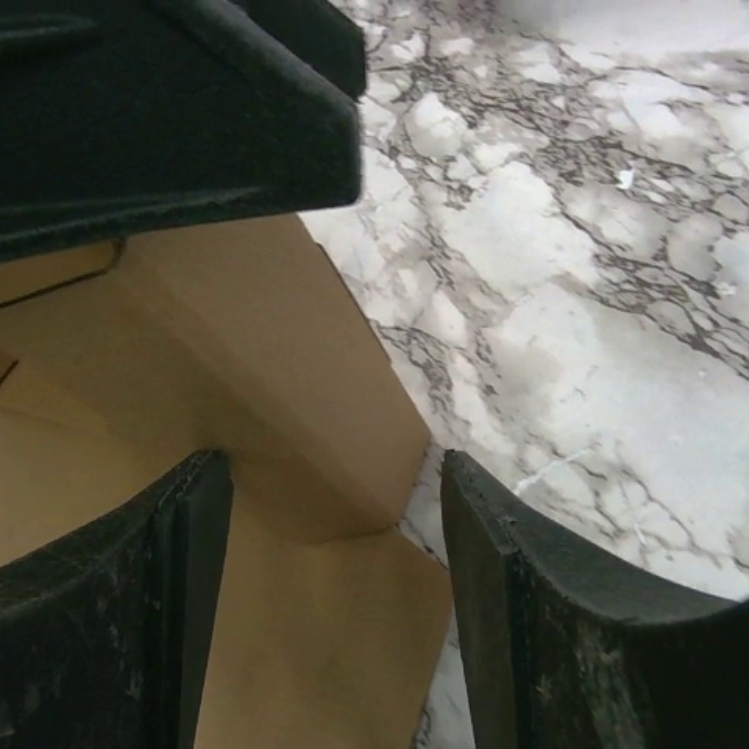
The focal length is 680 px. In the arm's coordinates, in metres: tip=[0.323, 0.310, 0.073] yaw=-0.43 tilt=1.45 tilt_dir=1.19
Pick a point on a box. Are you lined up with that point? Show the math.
Box: pixel (152, 347)
Where the gripper would land if lowered straight down: (332, 464)
Gap right in the image ≈ -0.015 m
Gap up in the image ≈ 0.004 m
Image right, in the arm's axes = (cos(yaw), sin(yaw)) = (cos(-0.43), sin(-0.43)) = (0.909, -0.417)
Image up, in the arm's axes = (-sin(yaw), cos(yaw)) = (0.417, 0.909)
Move = gap right · image right + gap up · image up = -0.015 · (0.909, -0.417) + 0.004 · (0.417, 0.909) = (-0.012, 0.010) m
Goal = tip + move = (0.323, 0.310) + (-0.012, 0.010) = (0.311, 0.320) m
Distance to move = √((-0.012)² + 0.010²) = 0.016 m
Lined up (within 0.02 m)? 0.016 < 0.02, so yes
